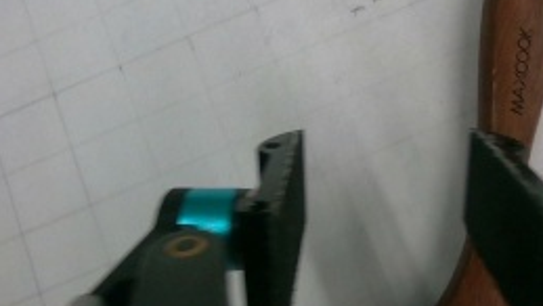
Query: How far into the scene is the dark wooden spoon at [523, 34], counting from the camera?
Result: 11.8 centimeters
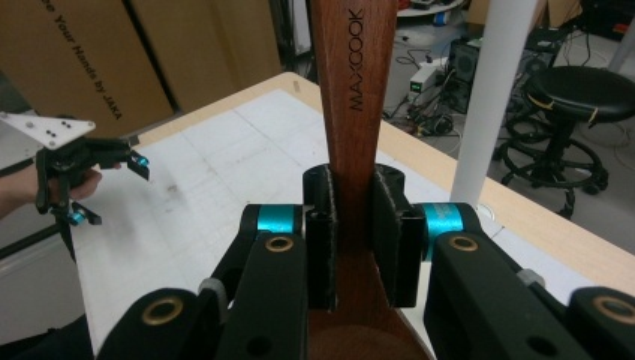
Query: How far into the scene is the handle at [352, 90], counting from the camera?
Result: 8.2 centimeters
